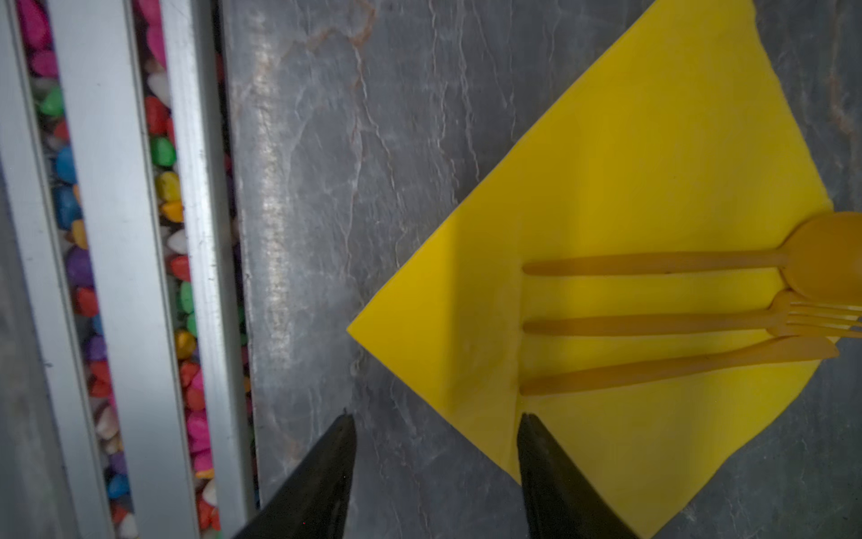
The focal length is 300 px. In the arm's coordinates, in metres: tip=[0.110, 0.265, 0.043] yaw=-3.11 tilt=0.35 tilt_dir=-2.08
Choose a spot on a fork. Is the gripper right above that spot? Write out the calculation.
Fork: at (791, 317)
Spot straight below the gripper: (418, 375)
Gap right in the image ≈ 0.192 m
Gap up in the image ≈ 0.013 m
Image right, in the arm's axes = (cos(yaw), sin(yaw)) = (cos(-3.11), sin(-3.11)) = (-1.000, -0.032)
Image up, in the arm's axes = (-sin(yaw), cos(yaw)) = (0.032, -1.000)
Move = gap right × image right + gap up × image up = 0.192 × (-1.000, -0.032) + 0.013 × (0.032, -1.000) = (-0.192, -0.019) m
Goal = tip + move = (0.110, 0.265) + (-0.192, -0.019) = (-0.082, 0.246) m
Length of the move = √((-0.192)² + (-0.019)²) = 0.193 m
Lined up (within 0.02 m)? 0.193 ≥ 0.02, so no
